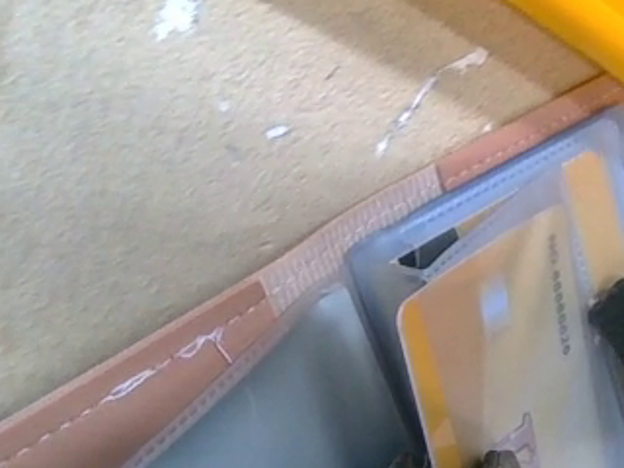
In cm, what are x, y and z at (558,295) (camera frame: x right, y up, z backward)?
(5.0, -1.2, -16.5)

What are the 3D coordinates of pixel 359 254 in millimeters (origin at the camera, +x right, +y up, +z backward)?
(9, -4, -152)

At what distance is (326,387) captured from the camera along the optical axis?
0.151 m

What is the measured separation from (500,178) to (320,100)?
0.037 meters

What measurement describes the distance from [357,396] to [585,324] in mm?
53

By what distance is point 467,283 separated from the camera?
0.153 metres

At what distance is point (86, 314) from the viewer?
0.437 feet

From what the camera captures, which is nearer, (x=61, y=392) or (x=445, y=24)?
(x=61, y=392)

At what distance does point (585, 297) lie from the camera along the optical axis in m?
0.170

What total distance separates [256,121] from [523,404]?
73mm

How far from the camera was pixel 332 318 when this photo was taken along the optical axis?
0.151 m

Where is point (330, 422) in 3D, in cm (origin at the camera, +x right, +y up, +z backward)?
(0.3, -3.4, -15.2)

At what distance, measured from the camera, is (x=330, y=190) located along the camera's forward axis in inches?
5.86

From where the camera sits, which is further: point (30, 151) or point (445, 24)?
point (445, 24)

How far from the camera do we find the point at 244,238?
143 mm

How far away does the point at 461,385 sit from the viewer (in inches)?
5.92

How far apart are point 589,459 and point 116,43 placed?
122 millimetres

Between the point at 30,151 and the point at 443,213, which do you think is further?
the point at 443,213

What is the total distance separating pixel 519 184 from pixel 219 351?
2.56 inches

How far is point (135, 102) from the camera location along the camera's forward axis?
13.4cm
